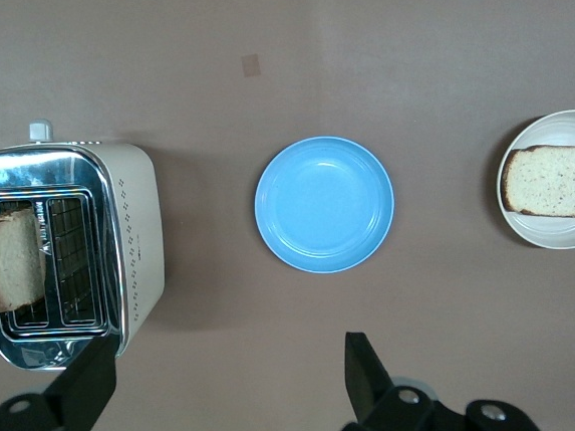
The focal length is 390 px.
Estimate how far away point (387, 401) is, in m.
0.103
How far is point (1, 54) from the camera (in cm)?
55.8
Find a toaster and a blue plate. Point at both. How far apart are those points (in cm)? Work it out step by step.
Toaster: pixel (89, 192), depth: about 39.9 cm
Blue plate: pixel (324, 205), depth: about 57.3 cm
Difference across the image: about 27.2 cm
Depth difference = 57.3 - 39.9 = 17.4 cm
Total distance = sqrt(difference across the image^2 + depth difference^2) = sqrt(27.2^2 + 17.4^2) = 32.3 cm
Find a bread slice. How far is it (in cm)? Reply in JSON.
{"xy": [7, 262], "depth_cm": 38.6}
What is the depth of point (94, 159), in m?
0.396
